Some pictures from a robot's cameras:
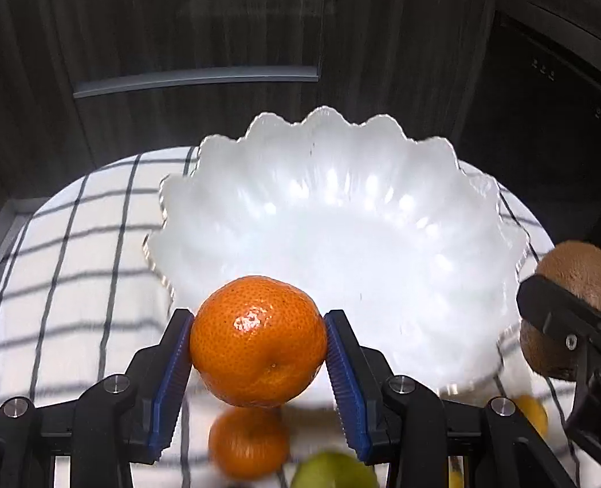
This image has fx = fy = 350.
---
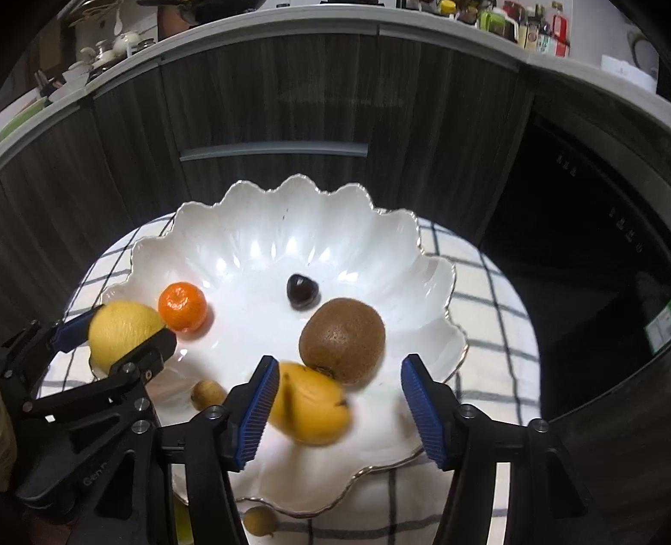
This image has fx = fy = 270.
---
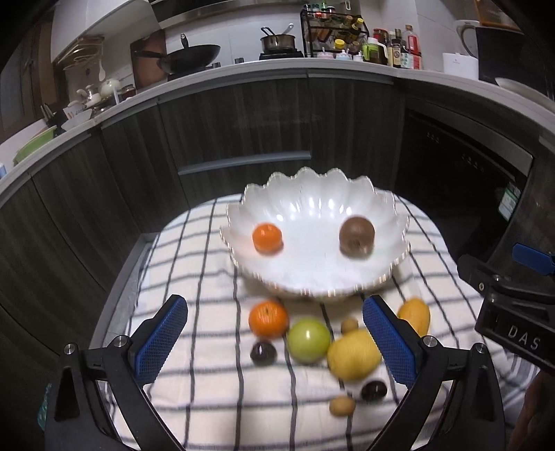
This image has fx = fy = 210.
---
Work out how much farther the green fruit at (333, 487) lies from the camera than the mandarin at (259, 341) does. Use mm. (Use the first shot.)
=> Depth difference is 53 mm.
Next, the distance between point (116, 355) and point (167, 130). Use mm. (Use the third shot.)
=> Close to 925 mm.
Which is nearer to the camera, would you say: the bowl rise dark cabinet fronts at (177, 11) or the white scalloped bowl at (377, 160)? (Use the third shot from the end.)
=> The white scalloped bowl is closer.
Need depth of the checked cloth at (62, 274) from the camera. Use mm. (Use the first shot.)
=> Maybe 265 mm.
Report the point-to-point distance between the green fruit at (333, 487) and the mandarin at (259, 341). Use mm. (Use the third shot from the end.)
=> I get 116 mm.
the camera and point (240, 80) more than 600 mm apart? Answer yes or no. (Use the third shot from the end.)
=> yes
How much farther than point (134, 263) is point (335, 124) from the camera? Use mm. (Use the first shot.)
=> Point (335, 124) is farther by 58 mm.
